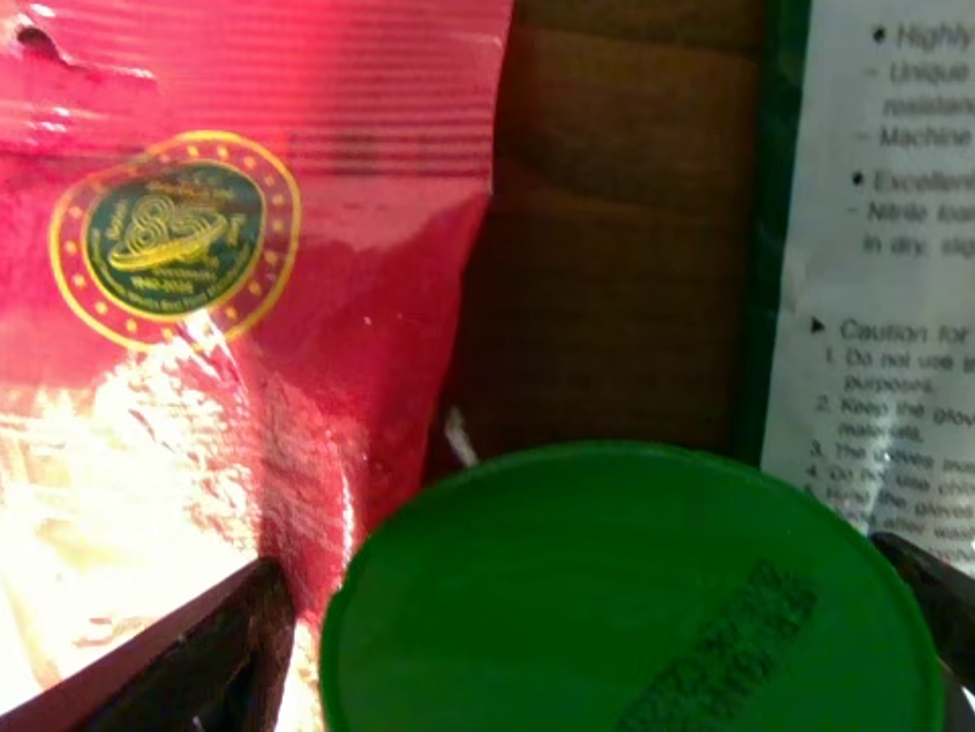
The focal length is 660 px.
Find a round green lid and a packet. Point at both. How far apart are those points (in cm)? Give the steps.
Round green lid: pixel (610, 588), depth ≈ 7.1 cm
Packet: pixel (204, 163), depth ≈ 7.7 cm
Difference across the image ≈ 6.7 cm
Depth difference = 7.7 - 7.1 = 0.6 cm
Distance = sqrt(difference across the image^2 + depth difference^2) = sqrt(6.7^2 + 0.6^2) = 6.7 cm
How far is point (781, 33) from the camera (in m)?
0.073
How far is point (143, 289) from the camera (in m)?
0.075
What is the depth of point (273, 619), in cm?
8.1
